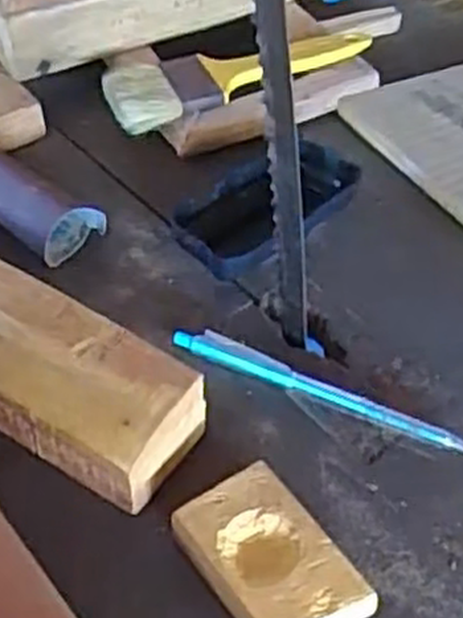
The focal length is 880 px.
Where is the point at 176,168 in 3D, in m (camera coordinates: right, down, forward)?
(-0.033, -0.084, 0.523)

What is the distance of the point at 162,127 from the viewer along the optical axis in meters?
0.523

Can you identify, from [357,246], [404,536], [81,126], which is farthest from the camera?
[81,126]

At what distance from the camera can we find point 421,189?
503 mm

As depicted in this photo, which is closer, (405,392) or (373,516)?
(373,516)

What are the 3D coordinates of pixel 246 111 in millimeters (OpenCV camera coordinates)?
(9, -119, 526)

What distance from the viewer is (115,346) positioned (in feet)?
1.209

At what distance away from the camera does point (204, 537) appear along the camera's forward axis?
1.109 feet

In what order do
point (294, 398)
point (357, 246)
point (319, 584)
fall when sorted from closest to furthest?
point (319, 584)
point (294, 398)
point (357, 246)

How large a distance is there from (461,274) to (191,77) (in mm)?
207

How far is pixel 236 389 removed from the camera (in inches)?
16.15

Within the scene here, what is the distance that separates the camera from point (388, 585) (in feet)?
1.139

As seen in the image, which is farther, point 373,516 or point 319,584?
point 373,516

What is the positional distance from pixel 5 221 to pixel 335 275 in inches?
7.03

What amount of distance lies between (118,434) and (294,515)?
74 millimetres

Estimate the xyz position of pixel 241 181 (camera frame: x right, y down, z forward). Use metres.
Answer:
(0.005, -0.069, 0.478)

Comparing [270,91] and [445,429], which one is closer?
[270,91]

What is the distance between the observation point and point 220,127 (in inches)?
20.88

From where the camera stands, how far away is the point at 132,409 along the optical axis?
1.142ft

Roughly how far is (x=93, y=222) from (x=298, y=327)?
0.128 metres

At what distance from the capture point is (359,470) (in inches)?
15.07

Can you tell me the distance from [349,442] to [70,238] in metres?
0.184

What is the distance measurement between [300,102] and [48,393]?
0.272 meters
